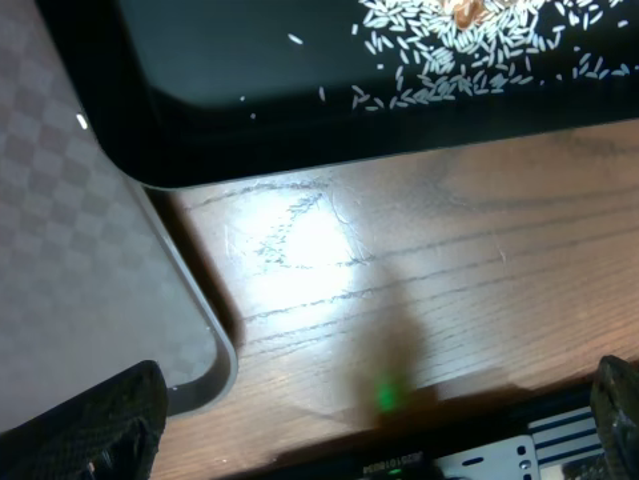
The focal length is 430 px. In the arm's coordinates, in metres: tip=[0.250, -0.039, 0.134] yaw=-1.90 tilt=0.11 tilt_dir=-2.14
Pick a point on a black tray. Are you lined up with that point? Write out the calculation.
Black tray: at (165, 58)
Where the gripper would land: (341, 180)
Error right in the image ≈ -0.077 m
Error up in the image ≈ 0.060 m
Image right, in the arm's axes = (cos(yaw), sin(yaw)) = (cos(-1.90), sin(-1.90)) = (-0.323, -0.946)
Image up, in the arm's axes = (-sin(yaw), cos(yaw)) = (0.946, -0.323)
Move = error right × image right + error up × image up = -0.077 × (-0.323, -0.946) + 0.060 × (0.946, -0.323) = (0.082, 0.053) m
New position = tip + move = (0.250, -0.039) + (0.082, 0.053) = (0.332, 0.014) m
Distance to move = √(0.082² + 0.053²) = 0.098 m
Lined up (within 0.02 m)? 0.098 ≥ 0.02, so no
